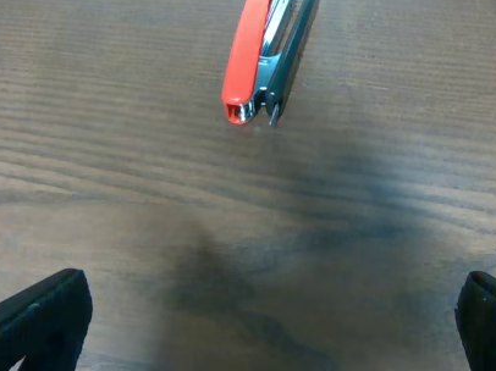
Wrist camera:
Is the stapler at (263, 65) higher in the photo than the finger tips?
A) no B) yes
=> B) yes
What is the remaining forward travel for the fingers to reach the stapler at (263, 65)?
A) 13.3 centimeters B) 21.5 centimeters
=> A) 13.3 centimeters
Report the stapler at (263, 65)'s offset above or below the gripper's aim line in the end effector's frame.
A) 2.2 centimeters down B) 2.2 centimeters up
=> B) 2.2 centimeters up
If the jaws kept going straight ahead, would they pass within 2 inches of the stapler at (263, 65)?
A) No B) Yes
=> B) Yes
